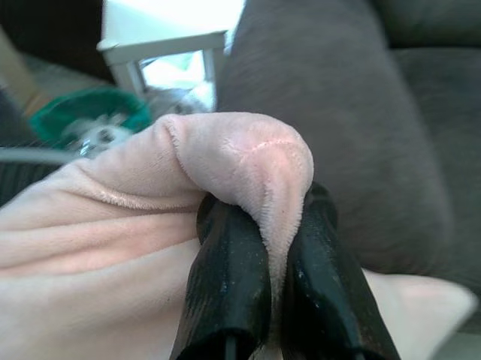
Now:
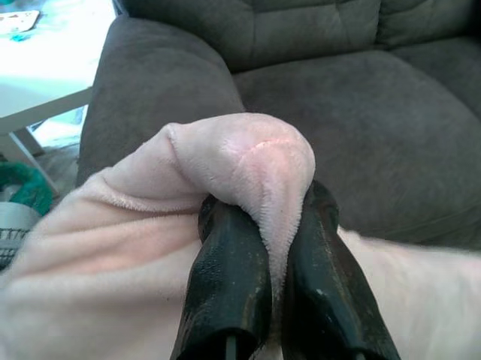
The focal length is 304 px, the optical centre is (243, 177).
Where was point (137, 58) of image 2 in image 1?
out of view
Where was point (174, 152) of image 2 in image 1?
moved
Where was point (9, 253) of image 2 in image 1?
hidden
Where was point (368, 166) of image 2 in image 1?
out of view
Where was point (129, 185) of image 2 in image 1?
moved
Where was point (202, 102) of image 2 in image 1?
[380, 67]
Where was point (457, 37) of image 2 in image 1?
out of view
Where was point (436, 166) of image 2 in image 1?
out of view
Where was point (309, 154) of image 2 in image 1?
on the gripper
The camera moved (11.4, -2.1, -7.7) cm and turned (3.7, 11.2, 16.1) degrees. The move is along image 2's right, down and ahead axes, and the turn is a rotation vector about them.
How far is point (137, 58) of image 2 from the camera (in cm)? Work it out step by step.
In image 1: out of view, so can't triangulate
Depth by eye ≈ 54.3 cm
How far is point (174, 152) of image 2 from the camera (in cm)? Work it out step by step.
In image 1: it moved, so can't triangulate
Depth by eye ≈ 9.4 cm
